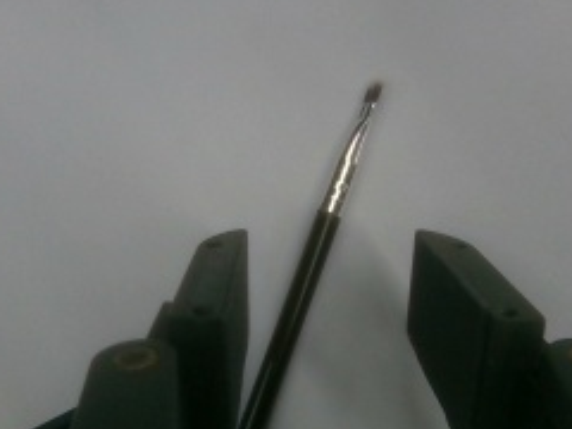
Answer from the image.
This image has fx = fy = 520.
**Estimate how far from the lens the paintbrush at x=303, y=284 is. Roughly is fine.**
Approximately 12cm.

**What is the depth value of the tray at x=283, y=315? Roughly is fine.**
I'd need a view that shows the tray, and this one doesn't.

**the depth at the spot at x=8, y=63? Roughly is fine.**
Depth: 14cm.

